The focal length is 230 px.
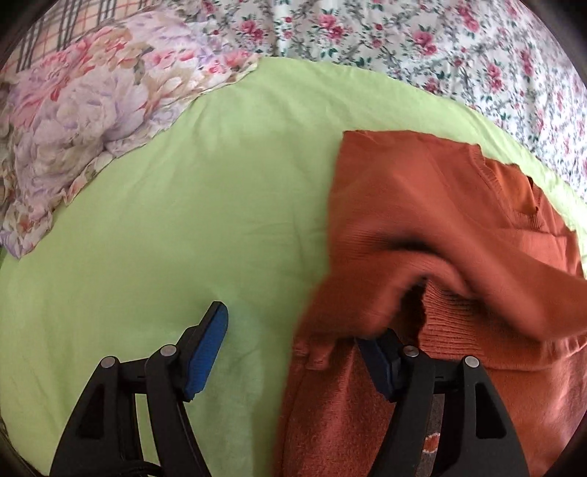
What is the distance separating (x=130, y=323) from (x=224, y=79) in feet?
1.112

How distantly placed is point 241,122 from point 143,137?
0.136 m

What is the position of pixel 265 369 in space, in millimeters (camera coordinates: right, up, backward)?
(-13, -66, -110)

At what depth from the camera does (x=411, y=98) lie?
243mm

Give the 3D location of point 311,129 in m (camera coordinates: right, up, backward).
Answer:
(0.023, 0.121, -0.211)

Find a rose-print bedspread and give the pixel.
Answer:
(440,44)

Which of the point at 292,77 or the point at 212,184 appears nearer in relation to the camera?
the point at 212,184

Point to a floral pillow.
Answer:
(73, 109)

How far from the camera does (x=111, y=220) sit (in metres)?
0.156

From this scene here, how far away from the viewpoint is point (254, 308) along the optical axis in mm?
128

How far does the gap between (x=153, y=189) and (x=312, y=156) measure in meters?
0.150

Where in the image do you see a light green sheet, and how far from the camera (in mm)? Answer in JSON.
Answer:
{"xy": [183, 202], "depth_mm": 169}

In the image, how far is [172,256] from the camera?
0.143 metres

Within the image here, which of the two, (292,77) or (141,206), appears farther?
(292,77)

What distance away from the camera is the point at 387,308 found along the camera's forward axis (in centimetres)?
8.2

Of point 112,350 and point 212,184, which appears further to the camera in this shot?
point 212,184

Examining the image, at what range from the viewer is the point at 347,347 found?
0.103m

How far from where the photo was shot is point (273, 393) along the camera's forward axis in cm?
10.2

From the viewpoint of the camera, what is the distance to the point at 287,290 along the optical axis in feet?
0.444

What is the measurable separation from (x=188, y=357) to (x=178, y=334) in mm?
55

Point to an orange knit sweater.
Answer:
(421,205)
